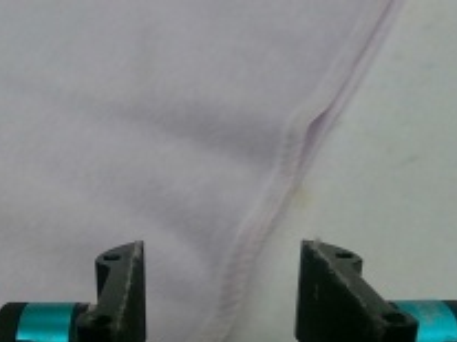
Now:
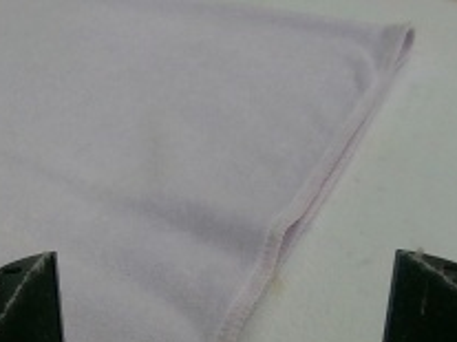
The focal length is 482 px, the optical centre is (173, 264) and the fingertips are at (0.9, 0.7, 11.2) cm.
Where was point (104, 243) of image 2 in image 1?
[88, 161]
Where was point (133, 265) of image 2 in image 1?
[122, 185]
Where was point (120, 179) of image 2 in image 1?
[103, 82]
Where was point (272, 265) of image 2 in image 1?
[293, 172]
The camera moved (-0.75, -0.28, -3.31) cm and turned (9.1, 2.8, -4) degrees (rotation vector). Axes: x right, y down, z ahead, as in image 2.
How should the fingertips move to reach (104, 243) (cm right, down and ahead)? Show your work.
Match in image 1: (88, 161)
Lens distortion: small
With the camera's turn undone = (88, 161) rotated by (-9.1, -2.8, 4) degrees = (70, 232)
Shift in x = 70 - 104 = -34 px
Pixels from centre = 70 - 173 = -103 px
Depth = (focal length · move right - pixels from centre · move ahead) / shift = (482 · (-0.75) - (-103) · (-3.31)) / (-34) = (-361.5 - 340.93) / (-34) = -702.43 / (-34) = 20.7 cm
Right of the camera = (x - centre x) · depth / focal length = (104 - 173) · 20.7 / 482 = -3.0 cm
Down from the camera = (y - centre y) · depth / focal length = (243 - 264) · 20.7 / 482 = -0.9 cm
From the fingertips = (right, down, depth) - fingertips = (-3.0, -0.9, 20.7) - (0.9, 0.7, 11.2) = (-3.9, -1.6, 9.5) cm
Between the fingers? no
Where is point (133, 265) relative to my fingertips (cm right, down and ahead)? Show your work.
Match in image 1: (122, 185)
Lens distortion: small
With the camera's turn undone = (122, 185) rotated by (-9.1, -2.8, 4) degrees = (102, 258)
Shift in x = 102 - 133 = -31 px
Pixels from centre = 102 - 173 = -71 px
Depth = (focal length · move right - pixels from centre · move ahead) / shift = (482 · (-0.75) - (-71) · (-3.31)) / (-31) = (-361.5 - 235.01) / (-31) = -596.51 / (-31) = 19.2 cm
Right of the camera = (x - centre x) · depth / focal length = (133 - 173) · 19.2 / 482 = -1.6 cm
Down from the camera = (y - centre y) · depth / focal length = (265 - 264) · 19.2 / 482 = 0.0 cm
From the fingertips = (right, down, depth) - fingertips = (-1.6, 0.0, 19.2) - (0.9, 0.7, 11.2) = (-2.5, -0.7, 8.0) cm
Between the fingers? no
